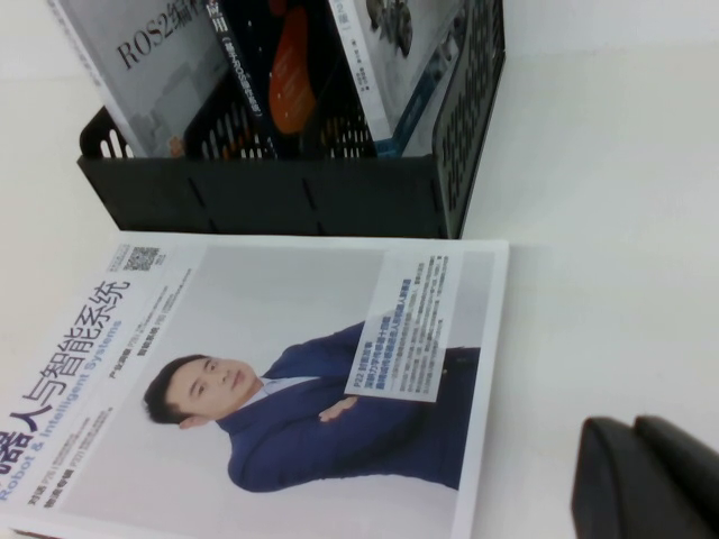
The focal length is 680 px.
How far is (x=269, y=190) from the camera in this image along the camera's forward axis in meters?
0.43

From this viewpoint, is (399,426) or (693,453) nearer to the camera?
(693,453)

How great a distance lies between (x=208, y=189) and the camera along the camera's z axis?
0.45 m

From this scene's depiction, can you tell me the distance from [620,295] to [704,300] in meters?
0.04

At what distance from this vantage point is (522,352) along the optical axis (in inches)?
15.34

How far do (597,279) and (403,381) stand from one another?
0.14 metres

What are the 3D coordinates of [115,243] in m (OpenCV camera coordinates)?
(-0.176, -0.030, 0.498)

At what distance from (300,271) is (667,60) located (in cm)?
35.0

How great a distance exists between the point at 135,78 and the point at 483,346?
1.012 feet

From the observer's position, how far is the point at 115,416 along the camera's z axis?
39.3 cm

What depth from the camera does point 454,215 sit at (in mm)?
440

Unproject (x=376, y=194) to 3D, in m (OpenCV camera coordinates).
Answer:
(0.012, -0.055, 0.414)

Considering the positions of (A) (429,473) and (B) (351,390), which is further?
(B) (351,390)

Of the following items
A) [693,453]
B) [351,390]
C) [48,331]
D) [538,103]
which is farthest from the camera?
[538,103]

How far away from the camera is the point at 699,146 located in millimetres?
476

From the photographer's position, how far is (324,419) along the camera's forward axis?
0.36 meters

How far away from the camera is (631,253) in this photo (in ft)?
1.39

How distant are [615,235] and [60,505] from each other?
360 millimetres

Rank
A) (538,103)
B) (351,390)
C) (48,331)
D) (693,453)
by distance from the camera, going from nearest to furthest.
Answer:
(693,453) → (351,390) → (48,331) → (538,103)

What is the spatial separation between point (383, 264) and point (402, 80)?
136 mm

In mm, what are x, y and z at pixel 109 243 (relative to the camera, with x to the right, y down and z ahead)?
(-180, -30, 499)

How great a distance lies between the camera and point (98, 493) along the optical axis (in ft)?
1.18
